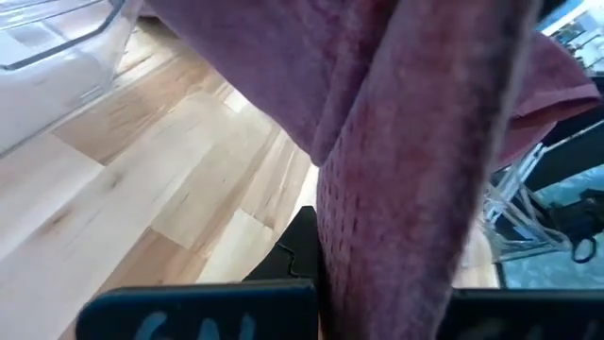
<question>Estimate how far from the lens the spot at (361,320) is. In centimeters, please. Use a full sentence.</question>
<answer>The spot at (361,320) sits 5.9 centimeters from the camera.</answer>
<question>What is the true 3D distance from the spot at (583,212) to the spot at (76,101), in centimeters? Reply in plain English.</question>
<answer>Straight-line distance, the spot at (583,212) to the spot at (76,101): 82.0 centimeters.</answer>
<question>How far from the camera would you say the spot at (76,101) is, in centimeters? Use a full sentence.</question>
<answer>The camera is separated from the spot at (76,101) by 20.9 centimeters.</answer>
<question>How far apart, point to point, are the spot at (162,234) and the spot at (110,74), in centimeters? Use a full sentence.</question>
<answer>The 3D distance between the spot at (162,234) and the spot at (110,74) comes to 13.6 centimeters.</answer>
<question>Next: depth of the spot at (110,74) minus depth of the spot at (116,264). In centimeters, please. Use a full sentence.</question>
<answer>The depth gap between the spot at (116,264) and the farther spot at (110,74) is 6.1 centimeters.</answer>
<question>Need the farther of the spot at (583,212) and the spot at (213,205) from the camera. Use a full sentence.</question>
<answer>Checking the spot at (583,212) against the spot at (213,205), the farther from the camera turns out to be the spot at (583,212).</answer>
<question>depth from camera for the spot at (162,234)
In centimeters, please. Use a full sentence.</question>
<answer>In this image, the depth of the spot at (162,234) is roughly 19.7 centimeters.</answer>
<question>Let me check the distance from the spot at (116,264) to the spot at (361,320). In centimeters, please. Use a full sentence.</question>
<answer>The vector from the spot at (116,264) to the spot at (361,320) has a length of 16.7 centimeters.</answer>
